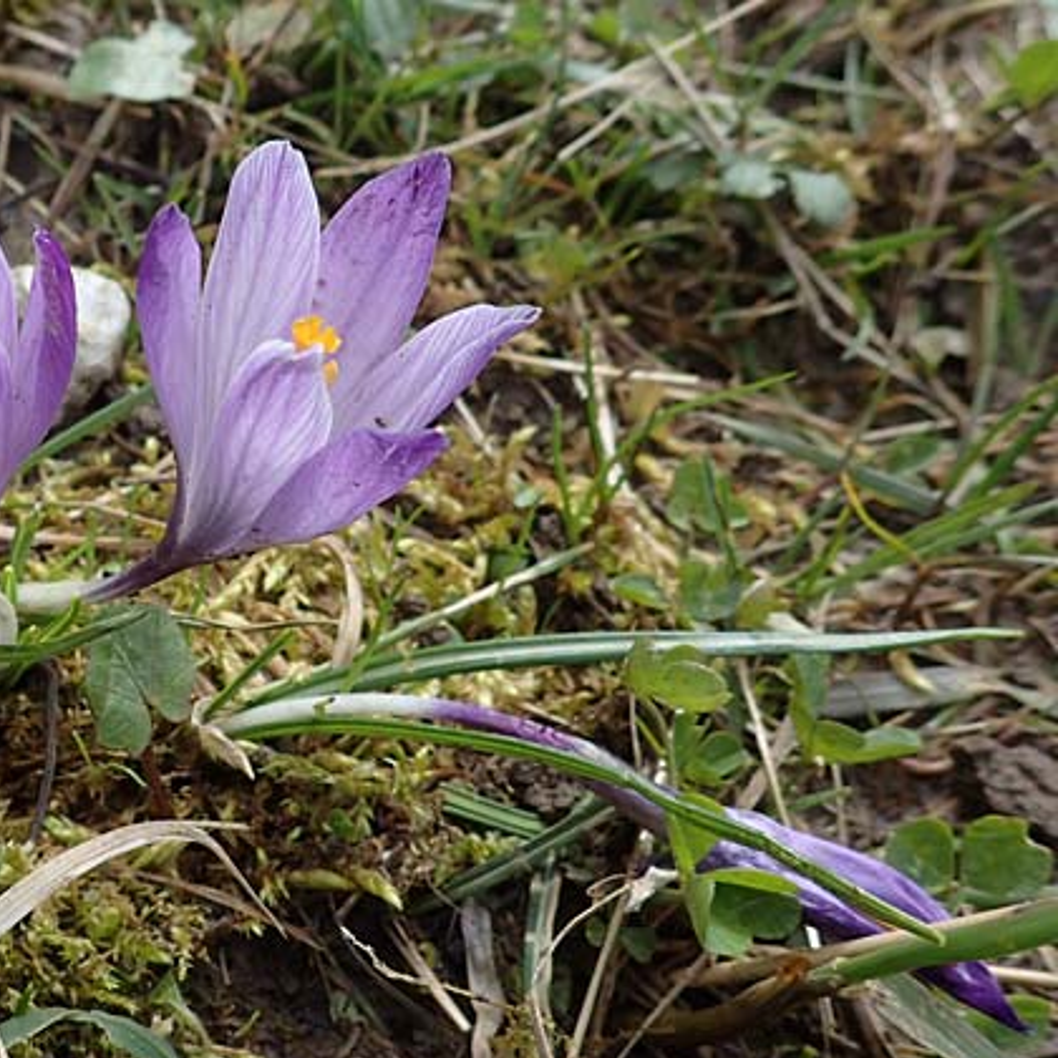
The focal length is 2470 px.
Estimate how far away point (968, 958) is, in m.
0.214
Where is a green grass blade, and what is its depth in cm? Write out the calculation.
Pixel: (605, 651)
Opposite edges: (258, 696), (1013, 636)
Apparent size = √((1013 − 258)² + (696 − 636)²) = 757 px
Actual size ≈ 7.1 cm
Depth = focal length × actual size ÷ apparent size = 2470 × 7.1 ÷ 757 = 23.2 cm
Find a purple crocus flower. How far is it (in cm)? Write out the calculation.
Pixel: (807, 845)
Opposite edges: (429, 699), (1023, 1026)
Apparent size = √((1023 − 429)² + (1026 − 699)²) = 678 px
Actual size ≈ 6.1 cm
Depth = focal length × actual size ÷ apparent size = 2470 × 6.1 ÷ 678 = 22.2 cm
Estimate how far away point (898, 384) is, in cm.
31.2
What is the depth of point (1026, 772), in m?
0.259
